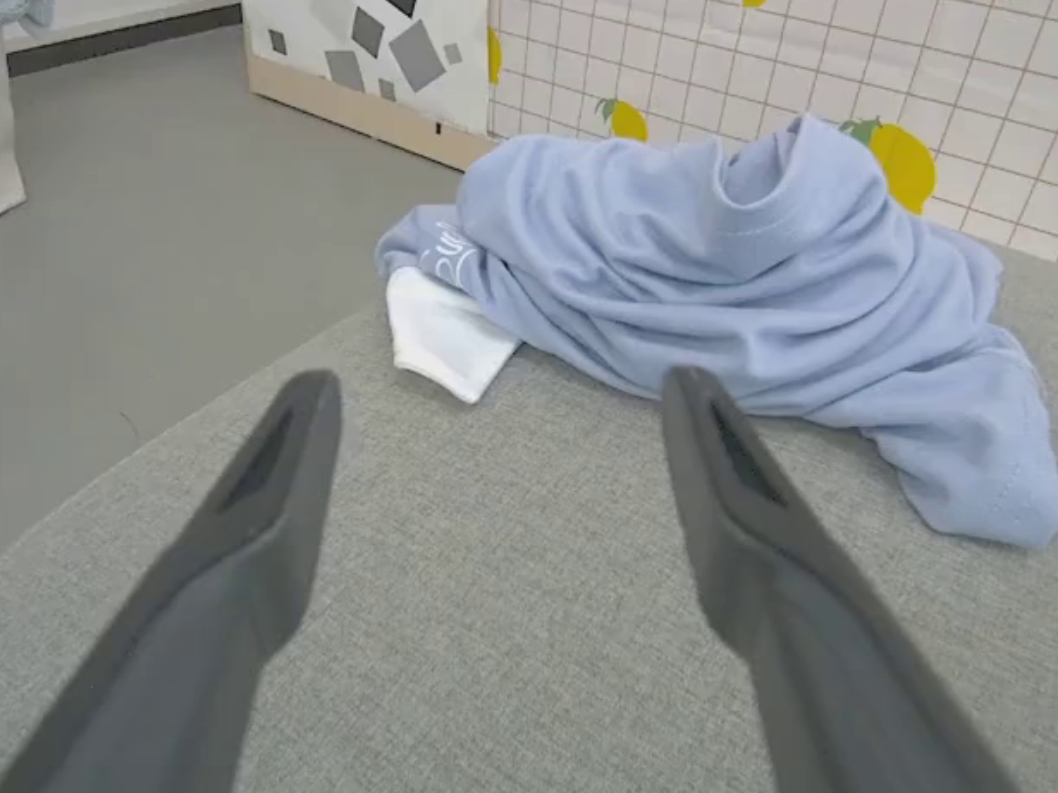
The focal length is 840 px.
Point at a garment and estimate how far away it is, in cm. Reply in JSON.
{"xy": [740, 265], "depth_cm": 28.5}
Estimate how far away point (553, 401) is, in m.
0.324
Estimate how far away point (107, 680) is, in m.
0.065
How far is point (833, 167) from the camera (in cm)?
29.6
